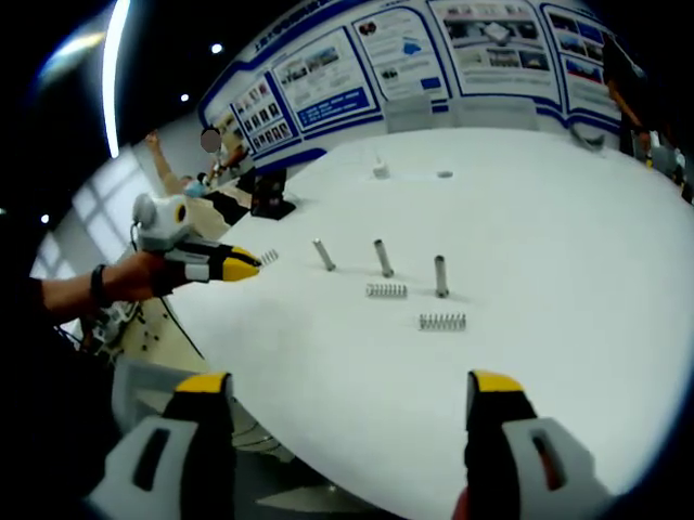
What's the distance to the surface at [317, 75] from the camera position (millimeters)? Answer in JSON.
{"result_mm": 1810}
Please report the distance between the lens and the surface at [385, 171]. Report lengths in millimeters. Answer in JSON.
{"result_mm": 550}
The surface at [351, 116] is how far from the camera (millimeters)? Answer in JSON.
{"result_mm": 2093}
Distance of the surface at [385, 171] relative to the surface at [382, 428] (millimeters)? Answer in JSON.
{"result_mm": 554}
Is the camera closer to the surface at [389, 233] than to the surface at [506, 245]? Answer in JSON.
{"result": false}
